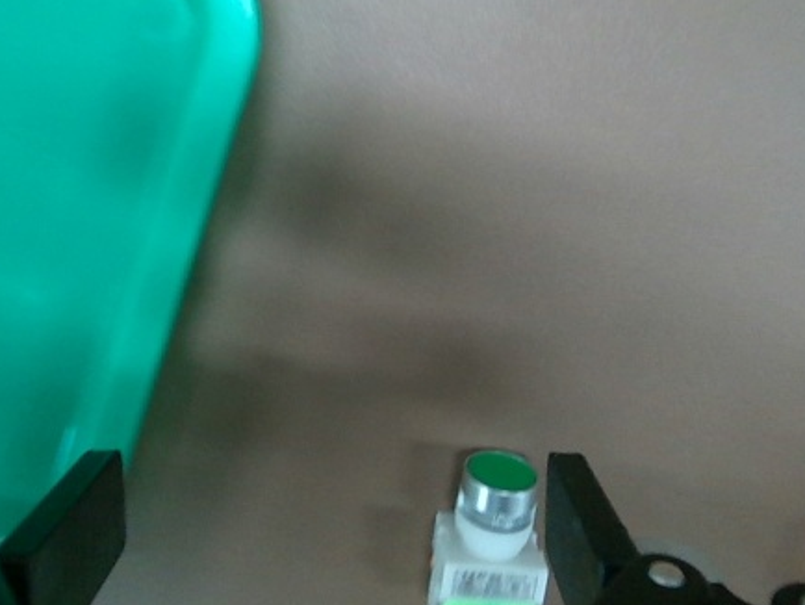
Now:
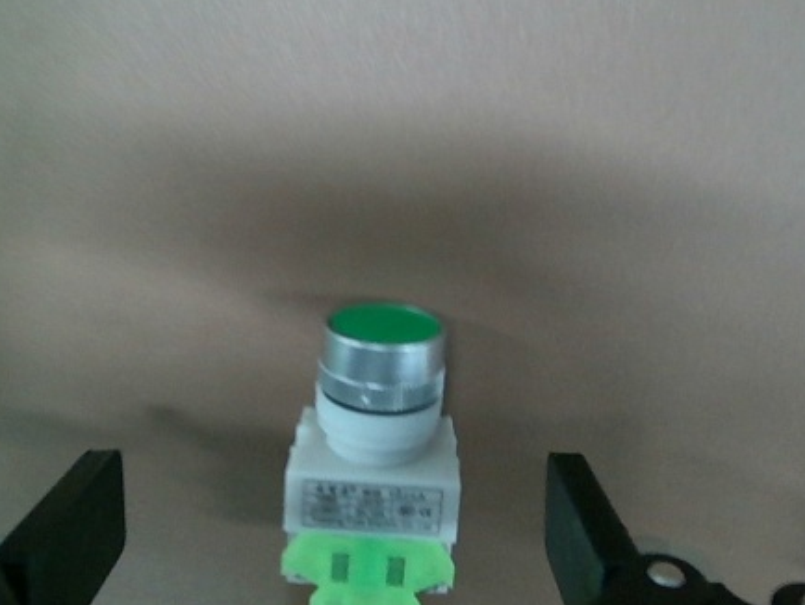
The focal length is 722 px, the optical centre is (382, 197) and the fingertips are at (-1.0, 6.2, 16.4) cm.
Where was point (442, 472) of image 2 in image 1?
[535, 564]
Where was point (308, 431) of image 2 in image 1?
[447, 531]
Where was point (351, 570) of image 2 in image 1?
out of view
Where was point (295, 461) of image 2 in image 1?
[444, 553]
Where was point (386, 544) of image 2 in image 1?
out of view
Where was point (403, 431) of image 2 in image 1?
[512, 541]
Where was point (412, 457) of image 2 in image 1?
[517, 555]
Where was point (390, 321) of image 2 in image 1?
[505, 469]
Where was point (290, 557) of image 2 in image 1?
out of view
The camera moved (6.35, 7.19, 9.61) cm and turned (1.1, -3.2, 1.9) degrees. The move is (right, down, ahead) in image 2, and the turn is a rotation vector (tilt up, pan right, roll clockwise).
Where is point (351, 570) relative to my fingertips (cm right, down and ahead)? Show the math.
In image 1: out of view, so can't triangulate
Depth by eye: about 14.8 cm
Right of the camera = (x - centre x) * depth / focal length = (351 - 382) * 14.8 / 722 = -0.6 cm
Down from the camera = (y - centre y) * depth / focal length = (570 - 197) * 14.8 / 722 = 7.6 cm
From the fingertips = (right, down, depth) - fingertips = (-0.6, 7.6, 14.8) - (-1.0, 6.2, 16.4) = (0.4, 1.4, -1.6) cm
Between the fingers? maybe
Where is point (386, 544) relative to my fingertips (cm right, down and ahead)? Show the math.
In image 1: out of view, so can't triangulate
Depth by eye: about 14.7 cm
Right of the camera = (x - centre x) * depth / focal length = (386 - 382) * 14.7 / 722 = 0.1 cm
Down from the camera = (y - centre y) * depth / focal length = (544 - 197) * 14.7 / 722 = 7.1 cm
From the fingertips = (right, down, depth) - fingertips = (0.1, 7.1, 14.7) - (-1.0, 6.2, 16.4) = (1.1, 0.9, -1.7) cm
Between the fingers? yes
